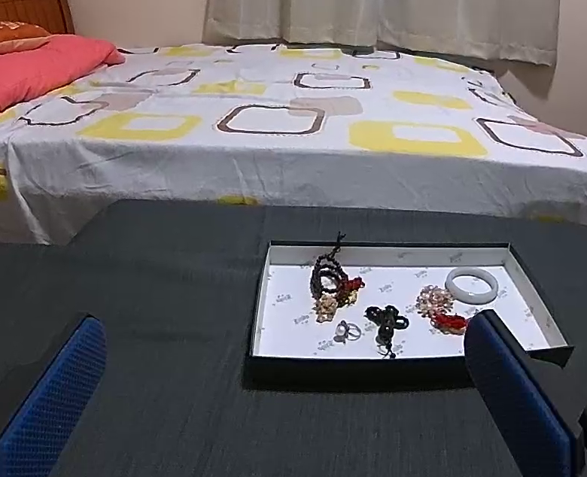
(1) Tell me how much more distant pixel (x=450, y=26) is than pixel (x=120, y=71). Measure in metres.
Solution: 0.3 metres
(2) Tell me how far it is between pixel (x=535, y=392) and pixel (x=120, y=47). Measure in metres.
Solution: 2.4 metres
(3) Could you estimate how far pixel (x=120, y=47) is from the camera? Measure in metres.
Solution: 2.1 metres
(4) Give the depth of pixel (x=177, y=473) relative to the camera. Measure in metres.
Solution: 0.3 metres
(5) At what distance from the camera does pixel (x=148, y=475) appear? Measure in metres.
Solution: 0.3 metres
